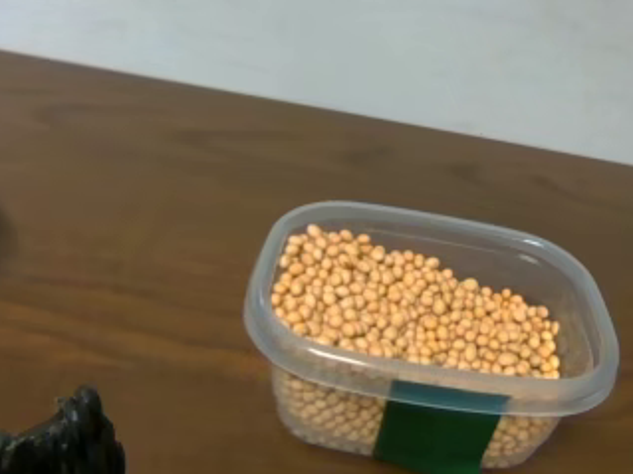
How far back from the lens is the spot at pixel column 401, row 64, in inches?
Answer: That's 23.0 in.
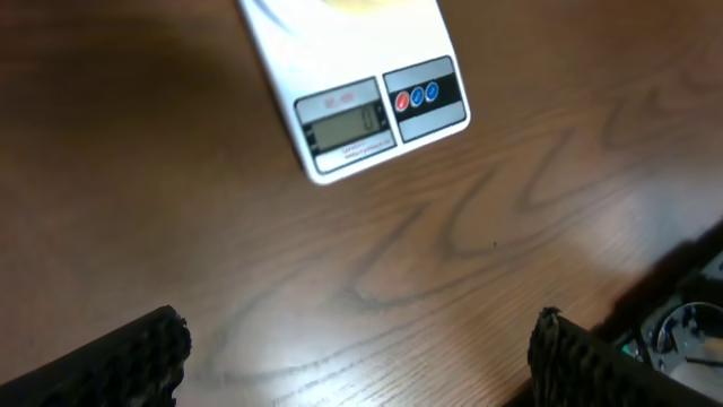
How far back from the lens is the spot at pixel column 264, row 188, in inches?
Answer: That's 10.3 in.
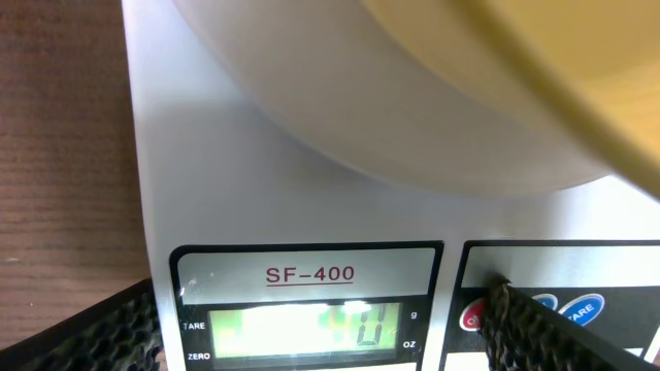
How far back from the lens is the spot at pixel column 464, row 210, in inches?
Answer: That's 3.3 in.
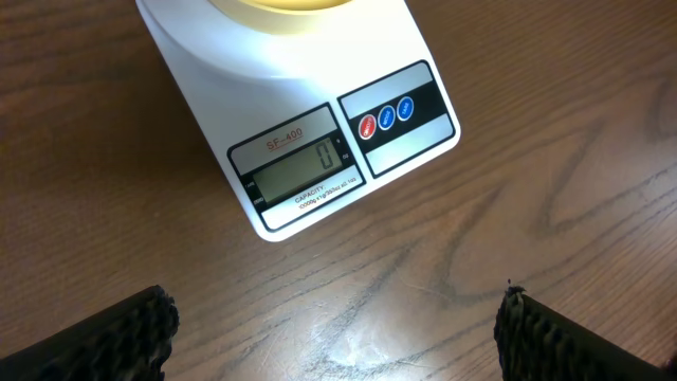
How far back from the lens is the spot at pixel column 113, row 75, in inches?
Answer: That's 8.0 in.
